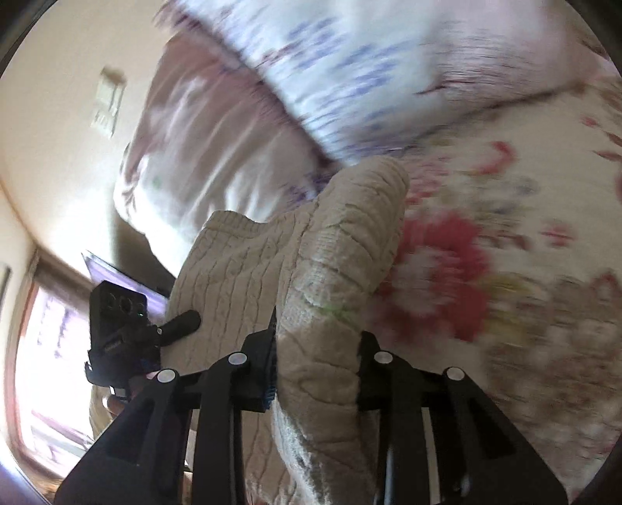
I'd like the distance from the camera to point (170,212). Report lengths in cm.
about 33.4 cm
How far is point (470,215) from me, looking through this camera? Report lengths in cm.
about 15.2 cm
Of the two, point (173,377) and point (158,154), which is closest to the camera?
point (173,377)
Work out how far point (151,154) is from the camera's viewpoint. Report lengths in cm.
about 28.0 cm
Is point (416,197) less than 9 cm from the camera? (Y/N)
N
What's the range from the camera to point (453,344)? Report lengths in cm.
about 12.2 cm
